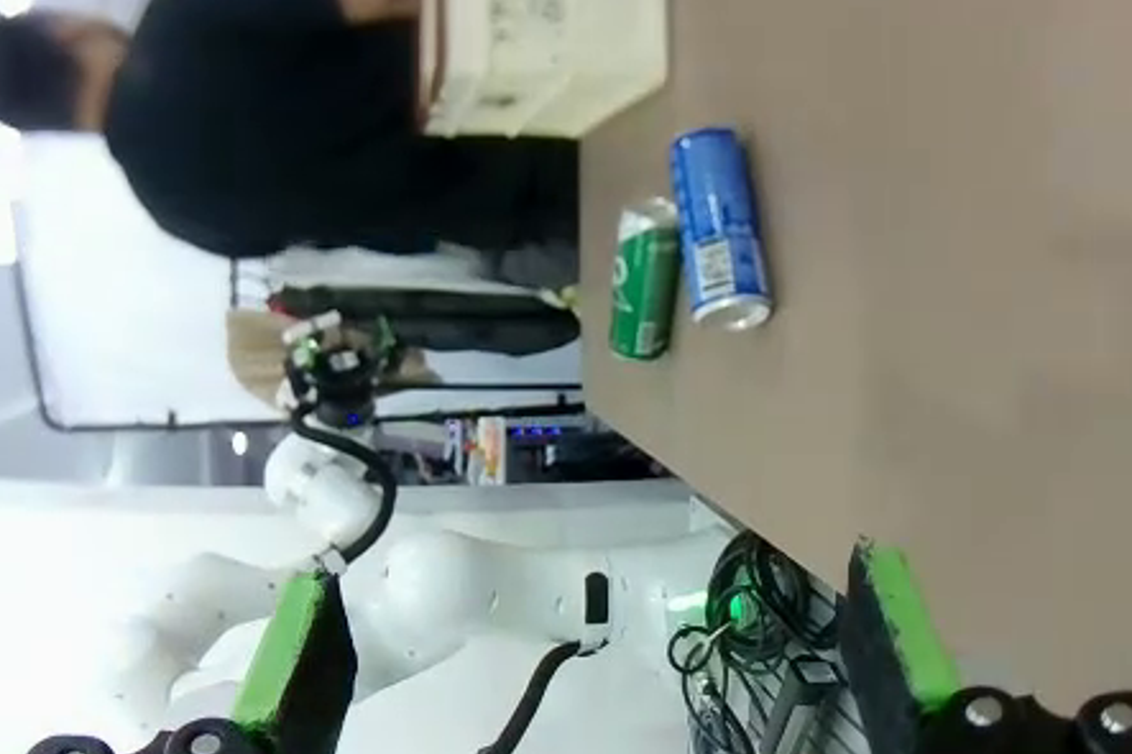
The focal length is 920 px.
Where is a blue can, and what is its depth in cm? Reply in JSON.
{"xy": [724, 264], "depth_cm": 57.9}
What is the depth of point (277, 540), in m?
1.782
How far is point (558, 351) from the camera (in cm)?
231.5
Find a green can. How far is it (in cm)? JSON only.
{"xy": [650, 246], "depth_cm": 76.8}
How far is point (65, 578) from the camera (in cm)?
162.1
